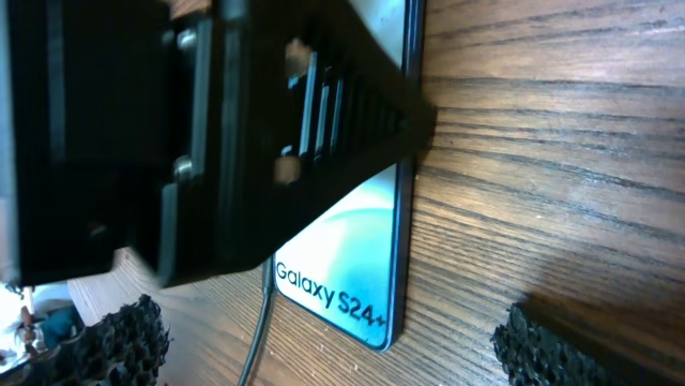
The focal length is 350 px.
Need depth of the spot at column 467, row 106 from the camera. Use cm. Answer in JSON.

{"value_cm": 11}

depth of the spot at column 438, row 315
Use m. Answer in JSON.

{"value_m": 0.13}

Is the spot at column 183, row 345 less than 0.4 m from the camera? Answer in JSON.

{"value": true}

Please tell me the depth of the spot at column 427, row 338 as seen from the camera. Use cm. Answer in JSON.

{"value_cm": 13}

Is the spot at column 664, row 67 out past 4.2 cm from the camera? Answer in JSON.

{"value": true}

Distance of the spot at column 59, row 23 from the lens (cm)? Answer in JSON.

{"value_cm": 5}

